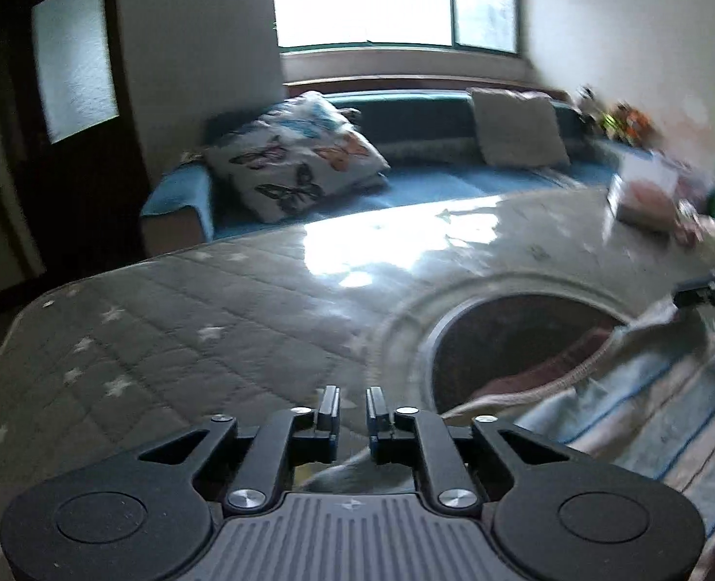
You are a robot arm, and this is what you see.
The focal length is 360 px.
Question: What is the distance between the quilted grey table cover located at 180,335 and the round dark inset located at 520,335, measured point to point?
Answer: about 12.2 in

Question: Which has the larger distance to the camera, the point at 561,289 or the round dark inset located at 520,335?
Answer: the point at 561,289

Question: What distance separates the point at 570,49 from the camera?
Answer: about 74.3 in

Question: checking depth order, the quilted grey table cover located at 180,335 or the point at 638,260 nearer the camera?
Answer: the quilted grey table cover located at 180,335

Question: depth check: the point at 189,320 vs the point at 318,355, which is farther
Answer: the point at 189,320

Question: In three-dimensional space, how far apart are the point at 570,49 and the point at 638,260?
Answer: about 102.1 in

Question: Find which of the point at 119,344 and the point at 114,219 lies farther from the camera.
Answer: the point at 114,219

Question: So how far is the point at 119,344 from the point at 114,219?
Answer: about 77.2 in

